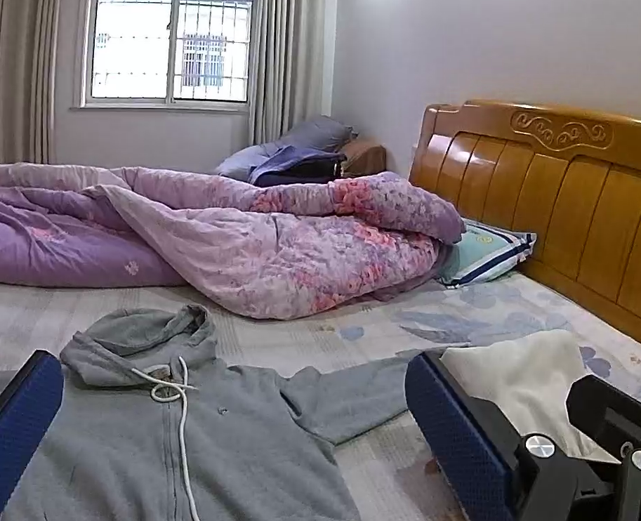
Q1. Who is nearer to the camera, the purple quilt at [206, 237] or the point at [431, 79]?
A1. The purple quilt at [206, 237]

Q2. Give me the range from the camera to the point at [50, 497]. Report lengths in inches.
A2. 15.7 in

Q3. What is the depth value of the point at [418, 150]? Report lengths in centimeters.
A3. 215.8 cm

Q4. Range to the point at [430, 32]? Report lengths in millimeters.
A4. 2149 mm

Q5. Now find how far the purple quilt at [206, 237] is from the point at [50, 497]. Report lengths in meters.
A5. 0.759 m

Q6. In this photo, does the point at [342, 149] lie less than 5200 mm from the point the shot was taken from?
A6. Yes

